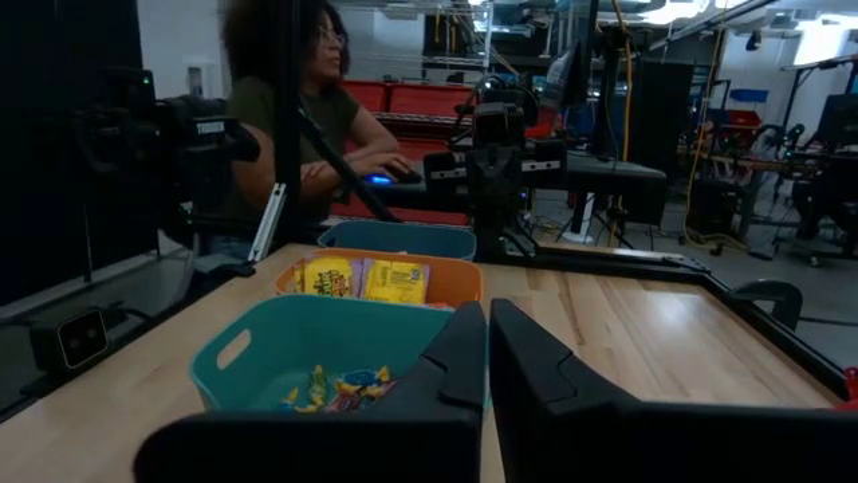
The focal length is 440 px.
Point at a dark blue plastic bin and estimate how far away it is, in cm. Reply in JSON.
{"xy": [426, 240], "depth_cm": 65.5}
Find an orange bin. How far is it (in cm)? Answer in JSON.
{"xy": [453, 274], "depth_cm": 51.3}
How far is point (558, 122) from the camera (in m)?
1.090
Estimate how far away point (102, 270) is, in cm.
269.5
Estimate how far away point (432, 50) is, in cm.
420.1
